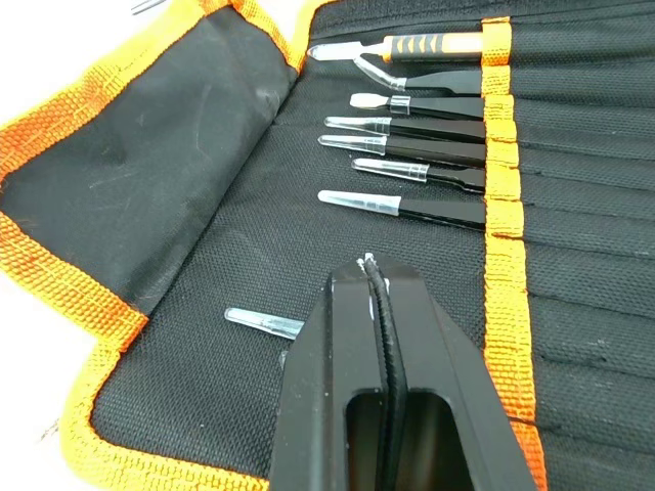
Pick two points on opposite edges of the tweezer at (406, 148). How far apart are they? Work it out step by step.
Physical size ~ 5.8 cm
Edges: (318, 141), (485, 156)
Apparent size = sqrt((485 - 318)**2 + (156 - 141)**2) = 168 px
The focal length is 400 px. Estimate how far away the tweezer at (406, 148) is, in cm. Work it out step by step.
Depth = focal length * physical size / apparent size = 400 * 5.8 / 168 = 13.8 cm
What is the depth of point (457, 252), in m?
0.110
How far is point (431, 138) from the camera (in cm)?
14.5
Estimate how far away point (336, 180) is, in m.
0.138
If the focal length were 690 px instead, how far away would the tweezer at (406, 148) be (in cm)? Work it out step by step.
Depth = focal length * physical size / apparent size = 690 * 5.8 / 168 = 23.8 cm
